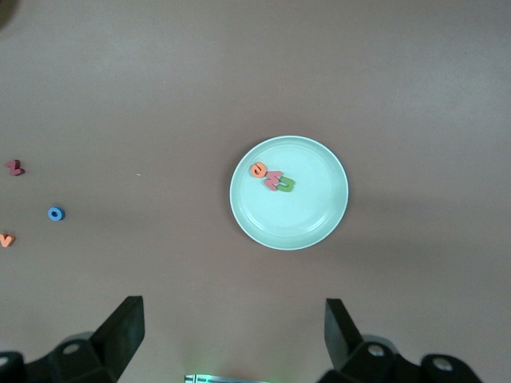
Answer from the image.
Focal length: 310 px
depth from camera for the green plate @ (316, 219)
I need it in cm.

54.5cm

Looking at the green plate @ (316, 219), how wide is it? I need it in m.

0.198m

